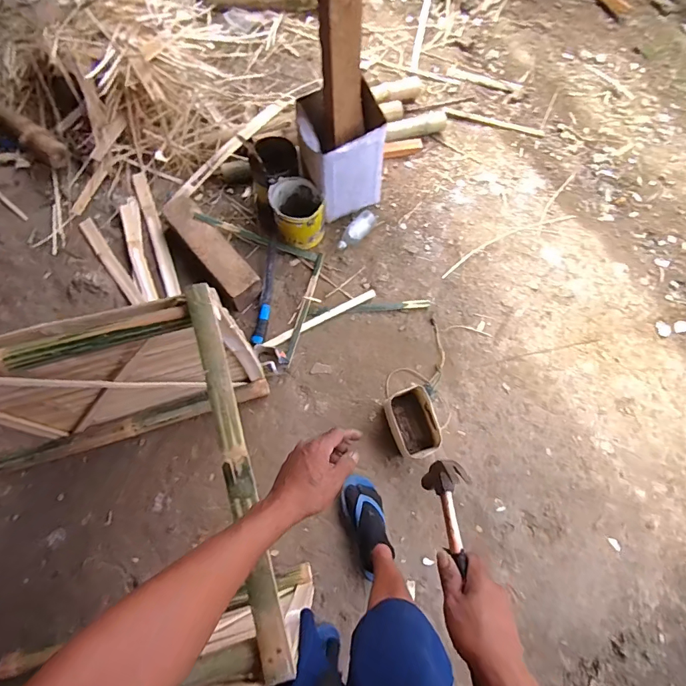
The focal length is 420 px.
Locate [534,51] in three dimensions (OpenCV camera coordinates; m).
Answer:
(0.917, -1.394, 1.977)

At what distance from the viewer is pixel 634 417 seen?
1.39 metres

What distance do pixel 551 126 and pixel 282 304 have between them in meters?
1.44

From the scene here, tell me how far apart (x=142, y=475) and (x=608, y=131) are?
2261mm

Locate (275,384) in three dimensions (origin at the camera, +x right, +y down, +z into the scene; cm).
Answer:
(-20.9, 12.9, 132.8)

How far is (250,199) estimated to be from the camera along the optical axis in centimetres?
158.0

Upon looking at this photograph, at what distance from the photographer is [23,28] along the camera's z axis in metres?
1.98

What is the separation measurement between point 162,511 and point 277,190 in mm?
1051

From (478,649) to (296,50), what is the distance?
223.6 centimetres

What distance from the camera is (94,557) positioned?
1.19 m

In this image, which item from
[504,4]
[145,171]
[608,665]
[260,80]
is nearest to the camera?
[608,665]

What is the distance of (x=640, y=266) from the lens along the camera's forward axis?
158.0cm

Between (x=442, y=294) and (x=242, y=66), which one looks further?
(x=242, y=66)

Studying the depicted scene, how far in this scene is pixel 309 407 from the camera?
4.338ft

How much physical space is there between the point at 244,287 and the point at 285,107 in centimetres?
79.5

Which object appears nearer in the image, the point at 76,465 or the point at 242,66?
the point at 76,465

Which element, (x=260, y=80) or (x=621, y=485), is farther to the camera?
(x=260, y=80)

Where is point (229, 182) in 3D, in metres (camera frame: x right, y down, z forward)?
(-0.429, -0.610, 1.603)

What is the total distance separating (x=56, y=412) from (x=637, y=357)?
1783 mm

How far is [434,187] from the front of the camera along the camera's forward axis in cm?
162.5

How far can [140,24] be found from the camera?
5.348ft

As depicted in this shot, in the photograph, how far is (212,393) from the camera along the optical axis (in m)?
0.68

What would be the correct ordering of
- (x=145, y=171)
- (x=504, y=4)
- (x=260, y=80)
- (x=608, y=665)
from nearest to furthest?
(x=608, y=665) < (x=145, y=171) < (x=260, y=80) < (x=504, y=4)
